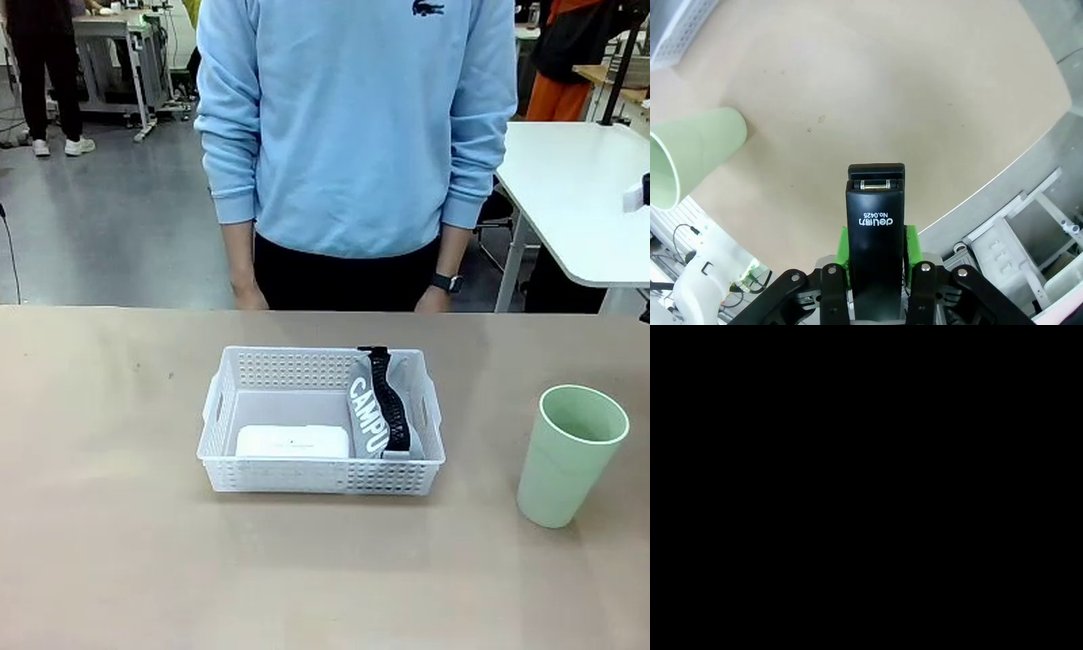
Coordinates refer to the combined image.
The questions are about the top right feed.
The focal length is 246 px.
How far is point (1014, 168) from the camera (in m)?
1.227
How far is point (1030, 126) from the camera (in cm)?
29.1
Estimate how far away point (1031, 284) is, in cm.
83.6
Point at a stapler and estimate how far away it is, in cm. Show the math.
Position in the image: (874, 224)
Edges: (847, 242), (903, 242)
Size in the image = 903 - 847 = 56 px
Actual size: about 2.9 cm
Distance from the camera = focal length * actual size / size in the image = 246 * 2.9 / 56 = 12.7 cm
